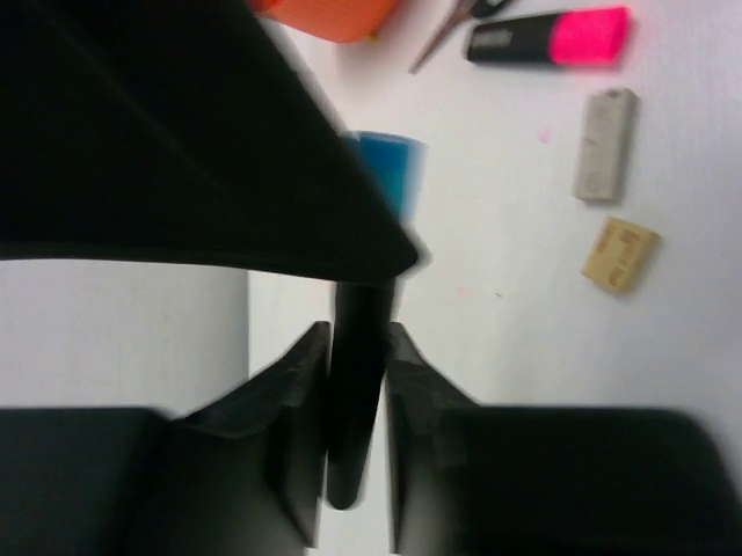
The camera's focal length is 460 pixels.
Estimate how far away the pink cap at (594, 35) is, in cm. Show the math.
Real size: about 3.7 cm
Endpoints: (551, 35), (627, 35)
Size in the image = 627 - 551 = 76 px
Distance from the camera = focal length * real size / size in the image = 460 * 3.7 / 76 = 22.4 cm
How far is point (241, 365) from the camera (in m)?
0.652
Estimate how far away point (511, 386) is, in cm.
27.4
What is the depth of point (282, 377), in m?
0.097
